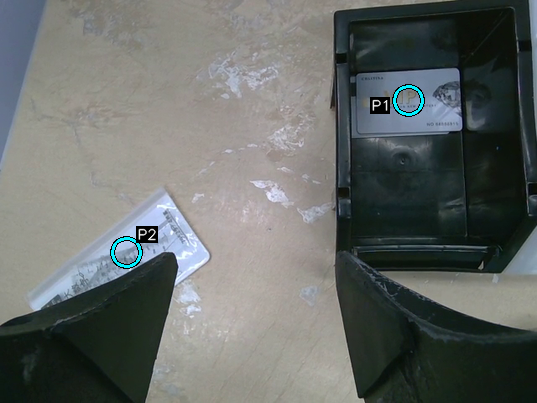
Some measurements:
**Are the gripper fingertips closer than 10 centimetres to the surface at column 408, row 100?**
no

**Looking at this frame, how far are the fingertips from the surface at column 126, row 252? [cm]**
about 20.3 centimetres

